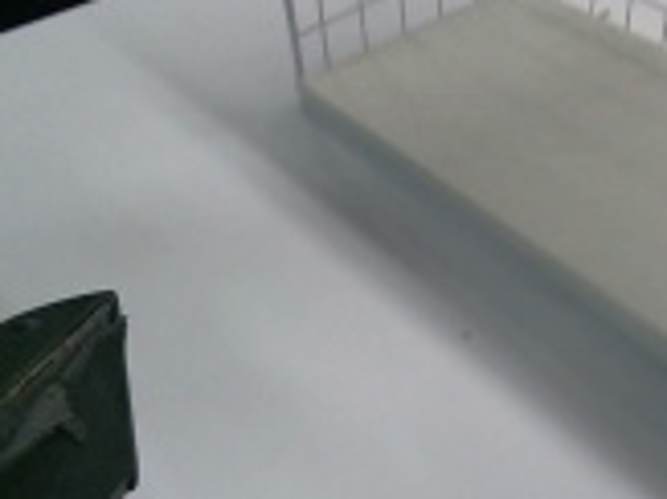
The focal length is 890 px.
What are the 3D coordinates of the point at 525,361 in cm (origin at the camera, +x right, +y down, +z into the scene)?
(7.0, 4.1, 31.5)

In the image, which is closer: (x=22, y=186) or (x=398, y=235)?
(x=398, y=235)

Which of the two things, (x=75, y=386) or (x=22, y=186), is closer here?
(x=75, y=386)

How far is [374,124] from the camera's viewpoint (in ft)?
1.355

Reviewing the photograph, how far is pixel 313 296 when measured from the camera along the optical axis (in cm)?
35.6

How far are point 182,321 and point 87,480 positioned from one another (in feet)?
0.905

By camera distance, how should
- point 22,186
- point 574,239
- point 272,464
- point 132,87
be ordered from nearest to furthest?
point 272,464 < point 574,239 < point 22,186 < point 132,87

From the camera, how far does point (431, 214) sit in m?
0.382

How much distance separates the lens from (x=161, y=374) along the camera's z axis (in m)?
0.336

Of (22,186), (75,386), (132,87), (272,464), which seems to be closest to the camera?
(75,386)

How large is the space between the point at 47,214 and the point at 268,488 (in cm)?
18.9

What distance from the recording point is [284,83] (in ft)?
1.565

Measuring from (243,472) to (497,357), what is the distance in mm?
98

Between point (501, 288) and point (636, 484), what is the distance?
0.099 m

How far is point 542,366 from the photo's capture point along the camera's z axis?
0.312 meters

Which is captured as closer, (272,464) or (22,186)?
(272,464)

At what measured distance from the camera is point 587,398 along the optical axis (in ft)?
0.981

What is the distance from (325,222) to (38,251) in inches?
4.85

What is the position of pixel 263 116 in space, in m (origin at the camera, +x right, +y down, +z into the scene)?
(-0.033, -0.066, 0.455)

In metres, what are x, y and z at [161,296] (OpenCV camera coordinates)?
(-0.068, 0.019, 0.368)

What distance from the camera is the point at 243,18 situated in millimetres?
538

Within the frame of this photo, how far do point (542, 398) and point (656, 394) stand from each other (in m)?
0.040

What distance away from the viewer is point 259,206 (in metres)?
0.401
